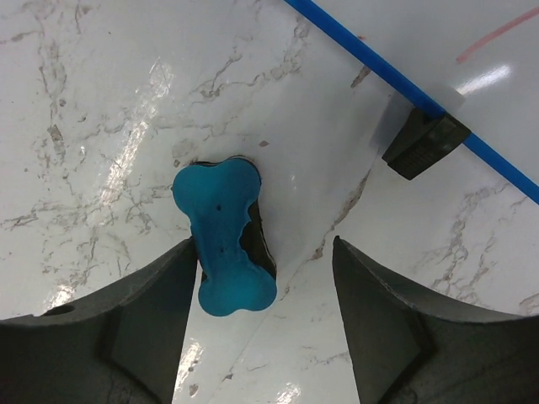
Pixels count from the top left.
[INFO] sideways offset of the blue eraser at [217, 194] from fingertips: 2.0 cm left
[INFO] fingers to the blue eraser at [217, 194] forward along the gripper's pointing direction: 1.4 cm
